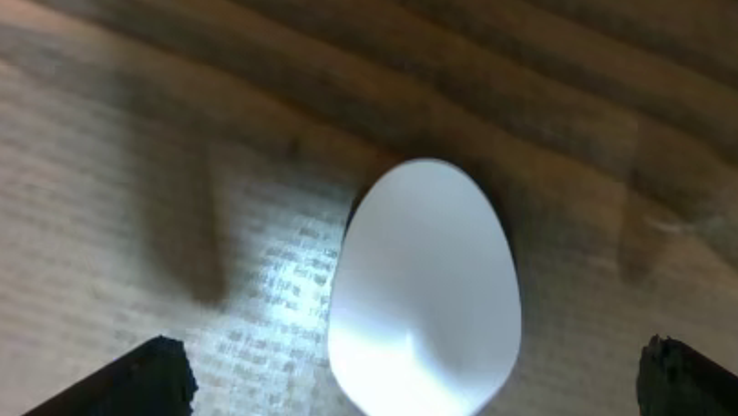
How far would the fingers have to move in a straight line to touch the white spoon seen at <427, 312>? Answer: I estimate 0.010 m.
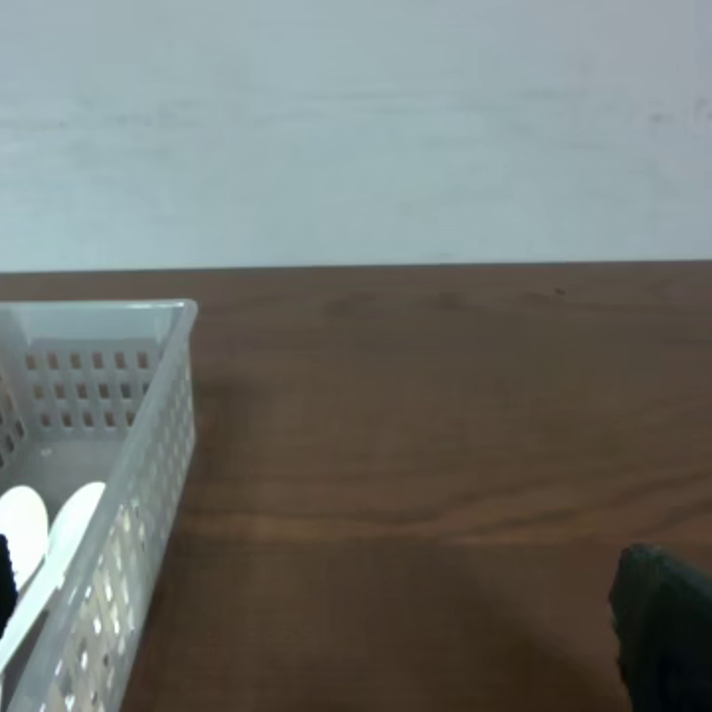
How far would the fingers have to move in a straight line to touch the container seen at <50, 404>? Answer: I estimate 0.326 m.
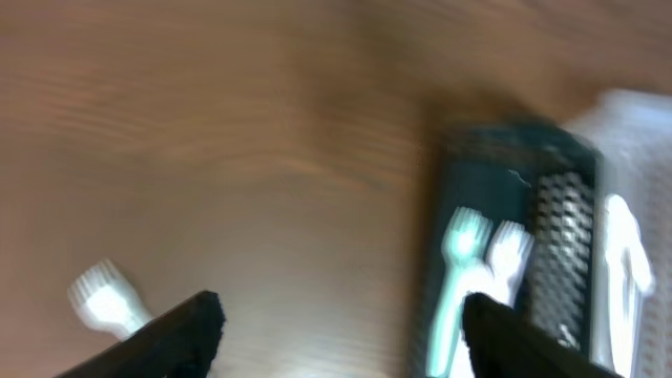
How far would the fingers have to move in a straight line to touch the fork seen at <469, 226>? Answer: I estimate 0.273 m.
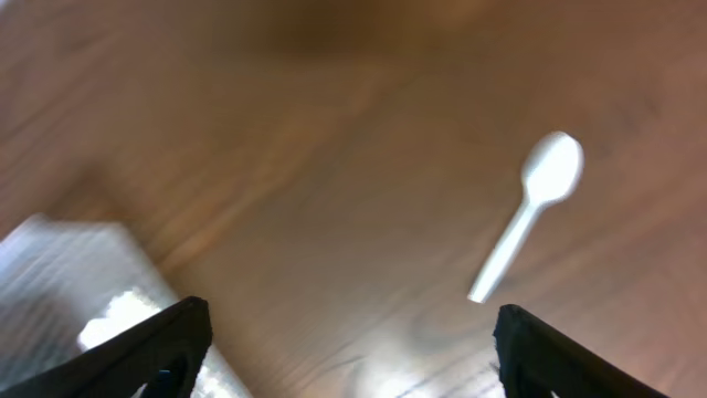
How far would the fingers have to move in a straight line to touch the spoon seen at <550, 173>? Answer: I estimate 0.290 m.
